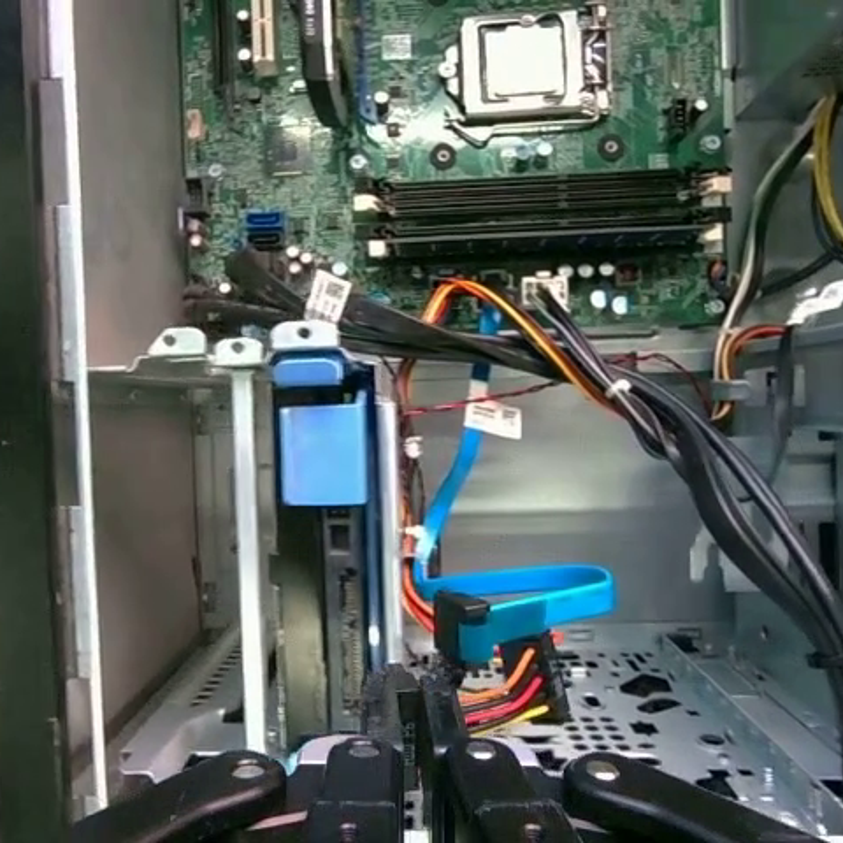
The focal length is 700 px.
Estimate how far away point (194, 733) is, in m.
0.215
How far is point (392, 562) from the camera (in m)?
0.192
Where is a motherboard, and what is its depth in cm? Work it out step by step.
Location: (396, 144)
Opposite edges: (185, 164), (724, 164)
Span in the image = 724 - 185 = 539 px
Physical span ≈ 24.2 cm
Distance from the camera = focal length * physical span / span in the image = 700 * 24.2 / 539 = 31.4 cm
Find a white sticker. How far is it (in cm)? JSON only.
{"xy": [490, 417], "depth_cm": 27.5}
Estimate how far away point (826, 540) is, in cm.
30.8
